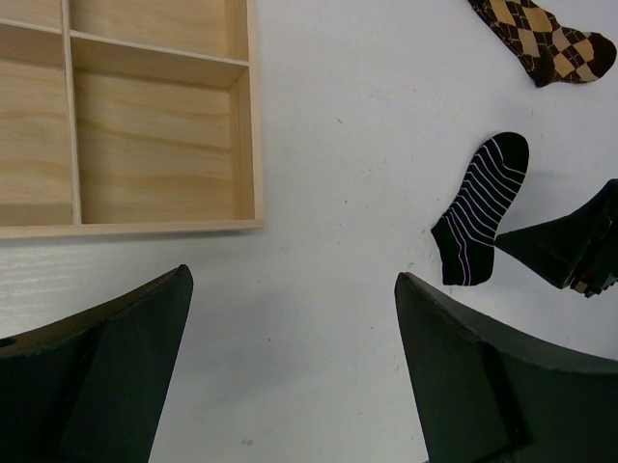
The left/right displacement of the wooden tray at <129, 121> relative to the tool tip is 4.7 in to the left.
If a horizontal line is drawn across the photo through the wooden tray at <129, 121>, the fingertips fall below it.
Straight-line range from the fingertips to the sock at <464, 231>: 13.3 in.
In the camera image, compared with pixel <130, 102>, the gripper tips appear lower.
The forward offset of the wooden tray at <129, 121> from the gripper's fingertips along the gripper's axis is 5.7 in.
